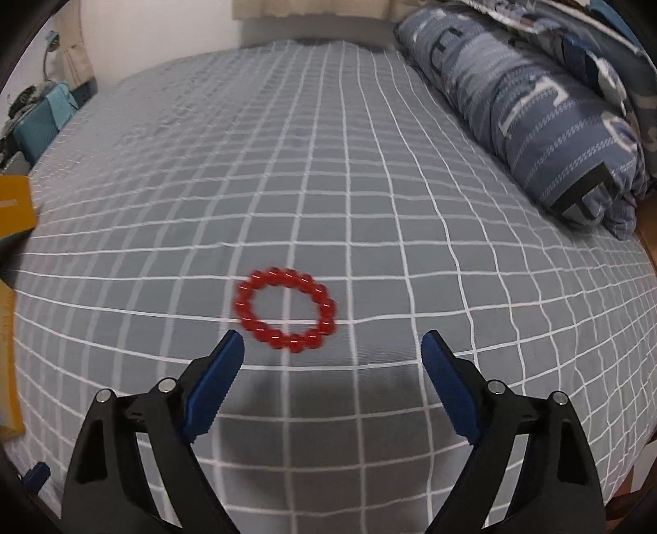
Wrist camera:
### How far back from the lens is the spot at x=459, y=378?
7.7 cm

### Is the spot at x=370, y=70 more remote from the camera than the spot at x=506, y=230?
yes

### What's the range from the camera to the spot at x=306, y=189?
27.2 cm

### Based on this photo, what's the distance between the spot at x=370, y=70 and the spot at x=306, y=189?
57.9 cm

### I'm checking: the spot at x=299, y=265 further than 9 cm from the camera?
yes

### How far apart are the spot at x=332, y=153 and the spot at x=191, y=227 in real space, point to point?
20.9 cm

